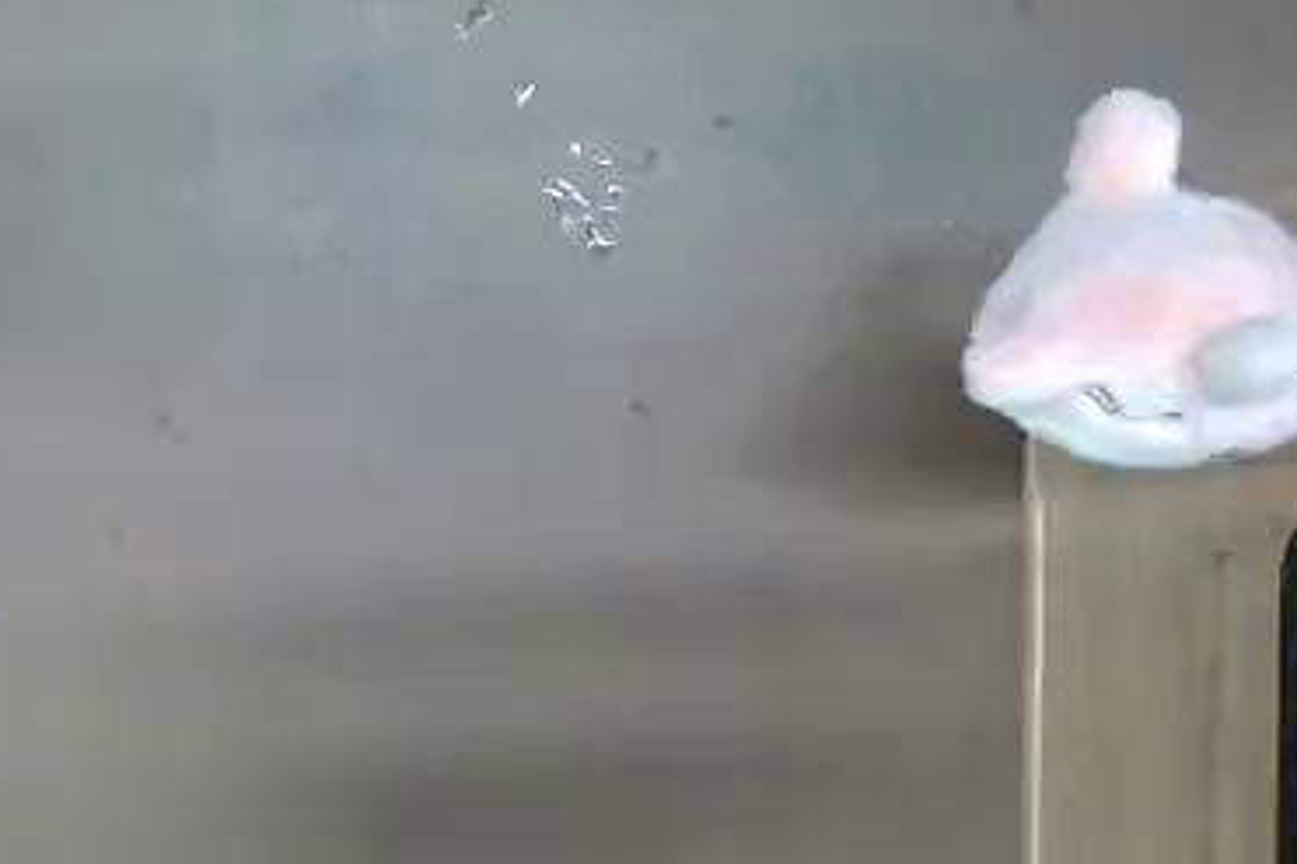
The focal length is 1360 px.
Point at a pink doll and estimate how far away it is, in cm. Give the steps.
Pixel: (1162, 337)
Edges: (1115, 463), (1291, 232)
Apparent size = sqrt((1291 - 1115)**2 + (463 - 232)**2) = 290 px
Actual size ~ 6.8 cm
Distance = focal length * actual size / apparent size = 1360 * 6.8 / 290 = 31.9 cm
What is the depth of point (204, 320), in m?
0.56
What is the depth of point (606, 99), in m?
0.55
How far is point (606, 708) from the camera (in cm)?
59.1
